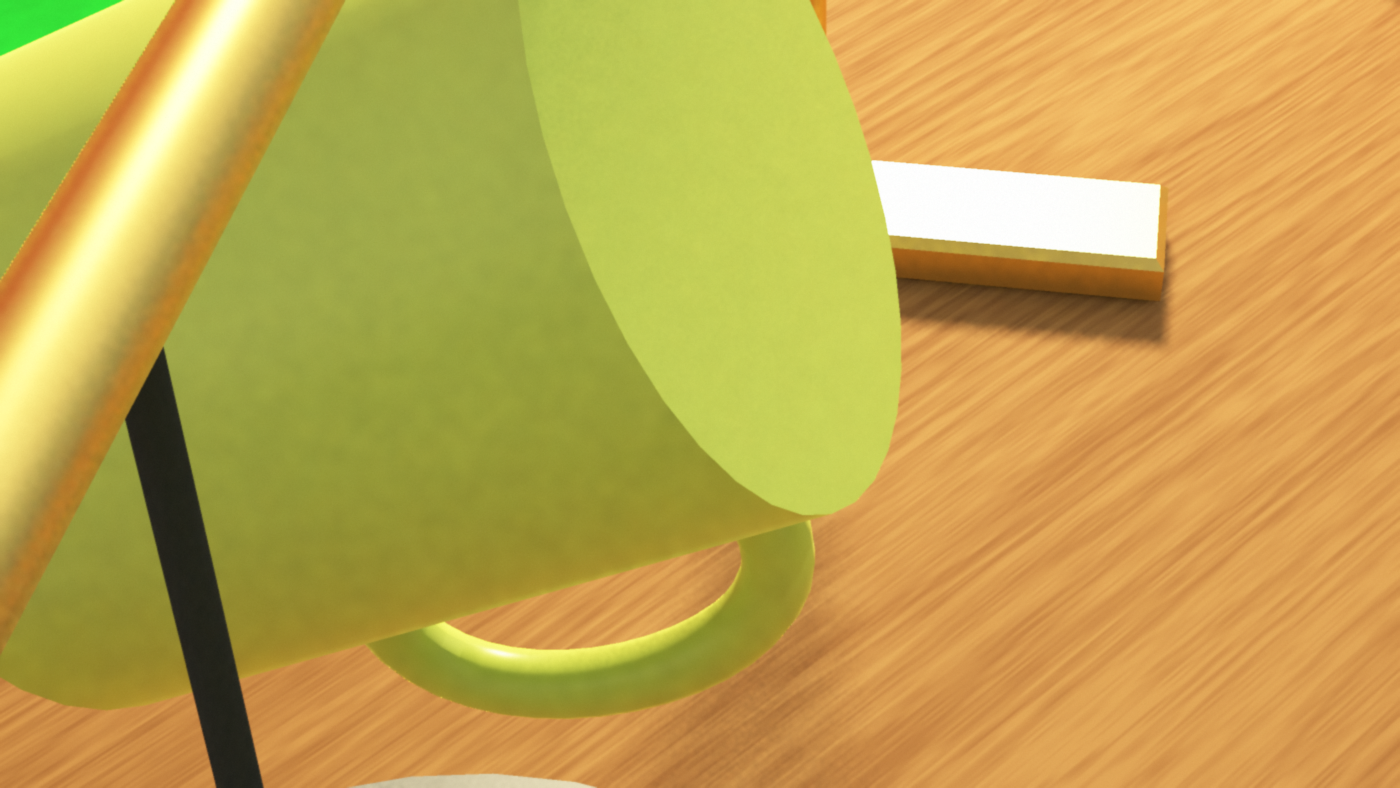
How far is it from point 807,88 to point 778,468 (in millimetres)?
61

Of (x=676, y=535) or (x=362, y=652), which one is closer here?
(x=676, y=535)

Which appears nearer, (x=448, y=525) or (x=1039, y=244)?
(x=448, y=525)

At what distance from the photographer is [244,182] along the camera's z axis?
0.161 meters

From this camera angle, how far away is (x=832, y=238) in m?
0.297

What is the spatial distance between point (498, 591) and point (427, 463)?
0.029m

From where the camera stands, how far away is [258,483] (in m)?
0.264

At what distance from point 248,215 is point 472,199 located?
0.028 meters

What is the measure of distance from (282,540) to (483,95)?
0.060 metres

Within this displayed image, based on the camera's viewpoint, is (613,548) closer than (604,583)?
Yes

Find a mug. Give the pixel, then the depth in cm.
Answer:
(490, 346), 24.7 cm

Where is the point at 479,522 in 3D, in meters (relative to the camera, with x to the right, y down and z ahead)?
(-0.024, 0.014, 0.263)

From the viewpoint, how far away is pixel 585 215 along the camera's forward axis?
0.241 m

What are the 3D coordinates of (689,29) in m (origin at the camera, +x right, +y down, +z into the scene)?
(-0.001, -0.042, 0.276)

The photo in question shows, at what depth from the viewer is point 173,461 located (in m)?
0.164

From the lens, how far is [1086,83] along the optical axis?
579 mm

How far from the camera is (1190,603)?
1.477 feet

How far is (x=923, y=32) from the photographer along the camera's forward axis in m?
0.597
